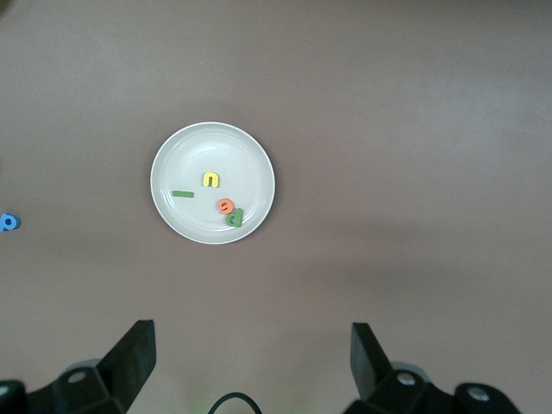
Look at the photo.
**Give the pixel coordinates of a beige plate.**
(185, 155)

